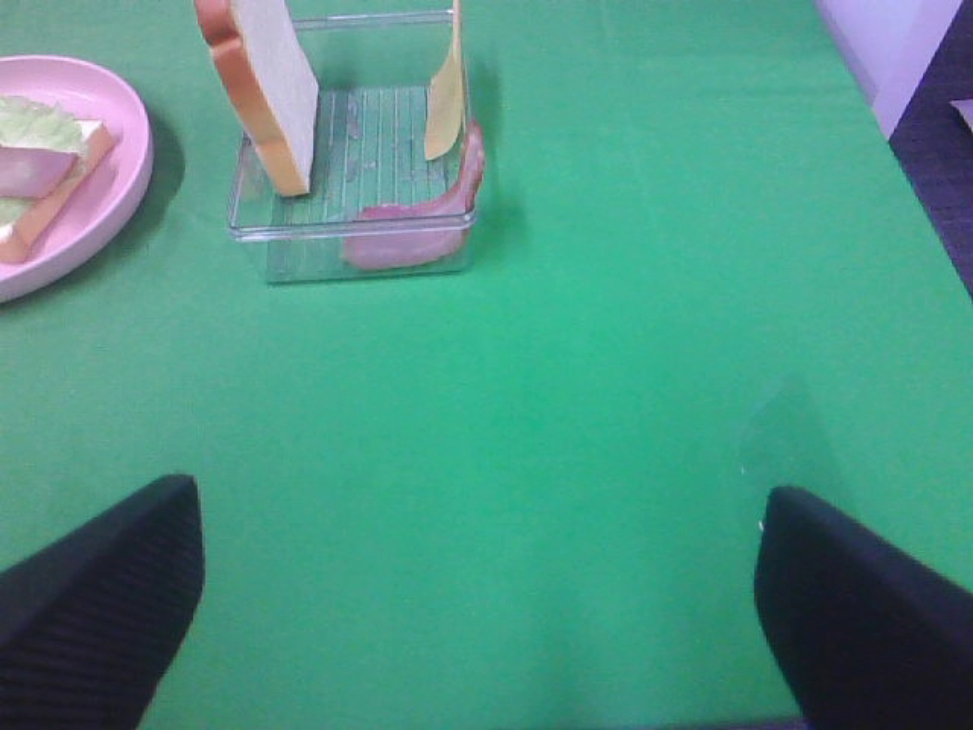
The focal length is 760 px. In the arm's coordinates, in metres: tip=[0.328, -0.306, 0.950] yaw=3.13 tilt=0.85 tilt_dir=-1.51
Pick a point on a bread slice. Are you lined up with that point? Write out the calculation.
Bread slice: pixel (262, 64)
Spot straight below the gripper: (515, 665)
Error right in the picture ≈ -0.130 m
Error up in the picture ≈ 0.300 m
Picture right, in the arm's axes = (cos(yaw), sin(yaw)) = (cos(3.13), sin(3.13)) = (-1.000, 0.012)
Picture up, in the arm's axes = (-sin(yaw), cos(yaw)) = (-0.012, -1.000)
Move = error right × picture right + error up × picture up = -0.130 × (-1.000, 0.012) + 0.300 × (-0.012, -1.000) = (0.126, -0.302) m
Goal = tip + move = (0.328, -0.306) + (0.126, -0.302) = (0.454, -0.608) m
Length of the move = √(0.126² + (-0.302)²) = 0.327 m
Lined up (within 0.02 m)? 0.327 ≥ 0.02, so no
